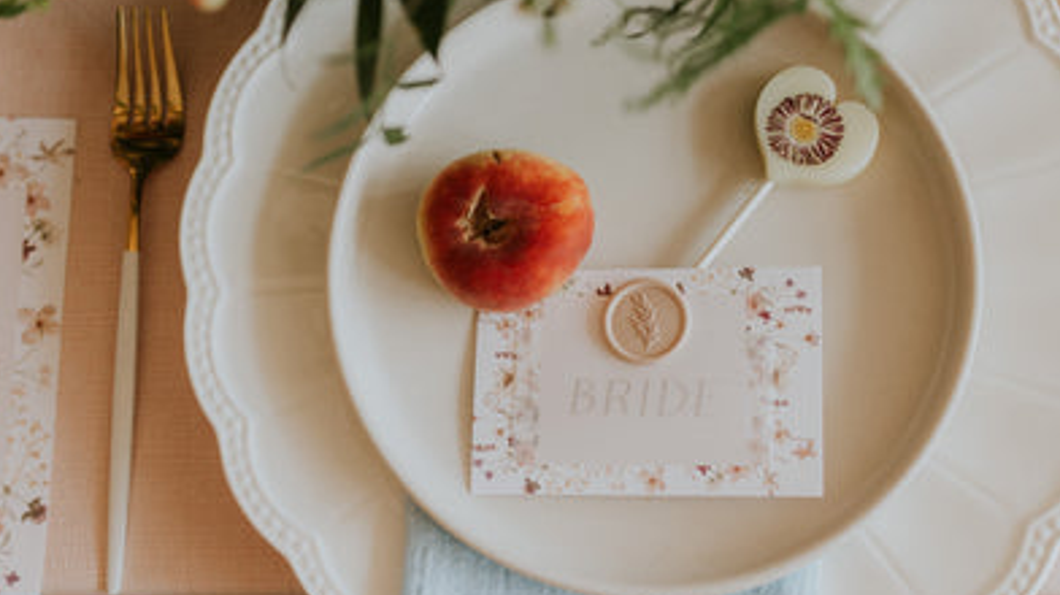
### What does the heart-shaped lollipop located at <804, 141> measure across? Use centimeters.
4.0

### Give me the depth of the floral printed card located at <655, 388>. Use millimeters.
402

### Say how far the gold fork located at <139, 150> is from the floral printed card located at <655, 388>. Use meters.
0.212

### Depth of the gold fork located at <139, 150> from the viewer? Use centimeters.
44.8

